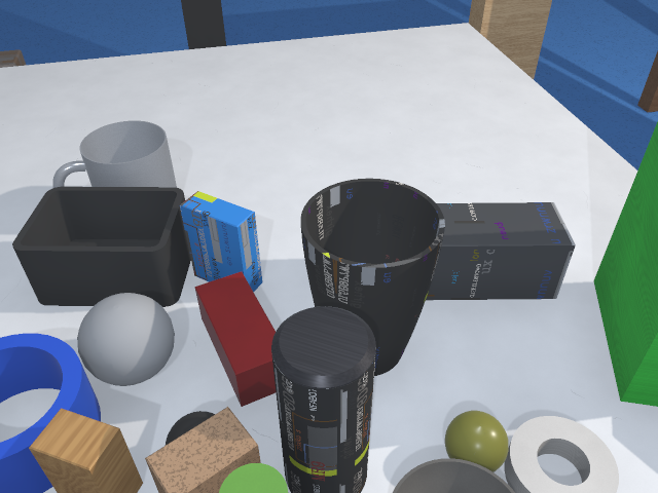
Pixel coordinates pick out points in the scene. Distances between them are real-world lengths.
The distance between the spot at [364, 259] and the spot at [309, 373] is 18.4 centimetres.
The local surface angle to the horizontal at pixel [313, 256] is 87 deg.
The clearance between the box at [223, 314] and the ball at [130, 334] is 2.6 centimetres.
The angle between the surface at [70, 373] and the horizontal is 0 deg.
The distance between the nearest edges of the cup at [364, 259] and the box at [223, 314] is 3.1 centimetres.
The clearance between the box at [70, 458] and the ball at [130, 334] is 4.7 centimetres.
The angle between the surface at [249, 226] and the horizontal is 90 deg.
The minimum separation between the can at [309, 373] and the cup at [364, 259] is 3.7 centimetres.
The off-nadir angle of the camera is 49 deg.
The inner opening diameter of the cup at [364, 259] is 8.6 centimetres.
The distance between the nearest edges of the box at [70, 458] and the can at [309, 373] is 9.1 centimetres.
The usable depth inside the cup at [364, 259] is 12.2 centimetres.
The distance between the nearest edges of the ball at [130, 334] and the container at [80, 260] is 3.0 centimetres.
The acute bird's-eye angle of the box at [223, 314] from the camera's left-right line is 63 deg.
